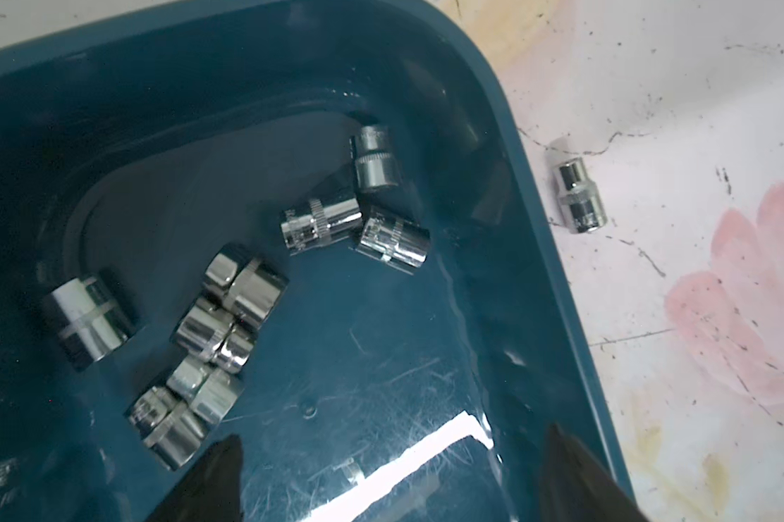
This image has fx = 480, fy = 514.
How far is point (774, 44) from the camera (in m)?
0.251
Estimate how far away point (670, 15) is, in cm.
23.6
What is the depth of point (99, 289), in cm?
15.8
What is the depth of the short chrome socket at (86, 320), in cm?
14.5
